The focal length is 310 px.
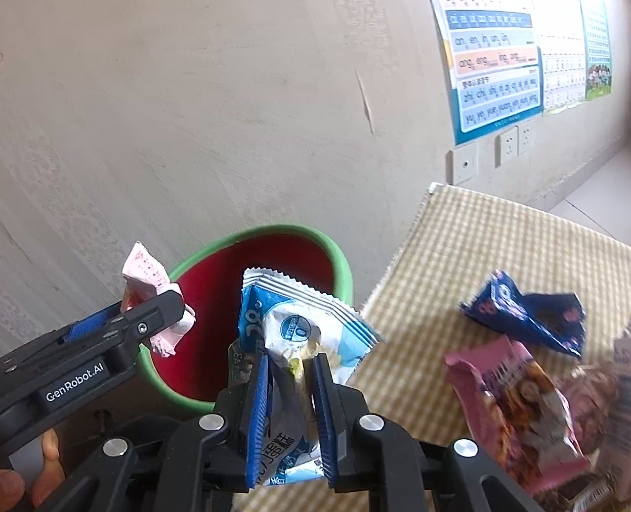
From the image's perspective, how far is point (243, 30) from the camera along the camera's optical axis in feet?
1.06

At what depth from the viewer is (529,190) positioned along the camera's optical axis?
0.78 m

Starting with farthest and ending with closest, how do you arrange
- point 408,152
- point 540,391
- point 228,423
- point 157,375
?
point 408,152, point 157,375, point 540,391, point 228,423

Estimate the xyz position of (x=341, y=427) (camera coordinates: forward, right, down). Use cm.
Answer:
(7.2, 0.7, 4.4)

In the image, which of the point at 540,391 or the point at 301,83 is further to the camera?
the point at 301,83

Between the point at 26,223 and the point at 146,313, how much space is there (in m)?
0.40

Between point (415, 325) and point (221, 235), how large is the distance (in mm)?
339

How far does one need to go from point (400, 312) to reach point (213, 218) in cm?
31.9

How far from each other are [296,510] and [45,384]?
200mm

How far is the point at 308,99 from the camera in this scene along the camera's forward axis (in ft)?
1.38

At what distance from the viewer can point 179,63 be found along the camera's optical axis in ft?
1.04

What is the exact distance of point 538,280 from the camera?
258 millimetres

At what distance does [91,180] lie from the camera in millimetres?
344

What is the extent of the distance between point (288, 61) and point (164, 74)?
0.545ft

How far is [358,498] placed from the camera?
174 millimetres

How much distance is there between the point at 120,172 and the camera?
36.0cm

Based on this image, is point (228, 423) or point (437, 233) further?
point (437, 233)

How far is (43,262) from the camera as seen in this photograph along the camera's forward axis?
36.2 cm

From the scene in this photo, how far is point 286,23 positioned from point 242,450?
45.9cm

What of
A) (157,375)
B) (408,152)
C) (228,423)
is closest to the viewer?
(228,423)

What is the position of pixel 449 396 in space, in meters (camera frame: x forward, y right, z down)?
(0.213, 0.109, 0.107)

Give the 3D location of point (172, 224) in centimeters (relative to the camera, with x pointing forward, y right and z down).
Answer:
(44.0, -21.6, -5.2)

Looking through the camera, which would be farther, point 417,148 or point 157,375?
point 417,148
